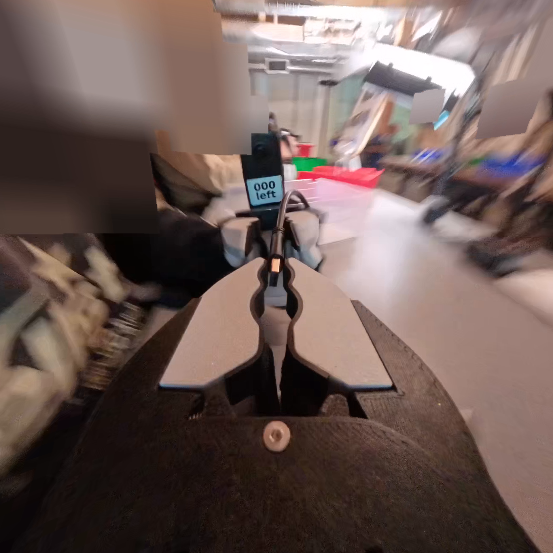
### what depth is the spot at pixel (291, 268) at
[1] 59 mm [2] 30 mm [3] 116 mm [4] 15 mm
[3] 116 mm

### Ranking the spot at pixel (59, 470) and the spot at pixel (552, 204) by distance from the camera, which comes out farther?
[1] the spot at pixel (552, 204) [2] the spot at pixel (59, 470)
[1] the spot at pixel (552, 204)

### nearer the camera? the spot at pixel (385, 400) or the spot at pixel (378, 210)
[1] the spot at pixel (378, 210) [2] the spot at pixel (385, 400)
[2] the spot at pixel (385, 400)

### How big is the depth gap between the spot at pixel (395, 146) and the spot at pixel (124, 390)?
[1] 2102 mm [2] 3170 mm [3] 4781 mm [4] 7210 mm
[3] 4781 mm

### Estimate the distance that separates the spot at pixel (291, 268) and the spot at pixel (124, 390).
[1] 248 mm [2] 141 mm [3] 80 mm
[3] 80 mm

### I need the actual distance from the spot at pixel (385, 400) to the spot at pixel (378, 210), not the on-screen one.
[1] 826 mm [2] 386 mm
[1] 826 mm

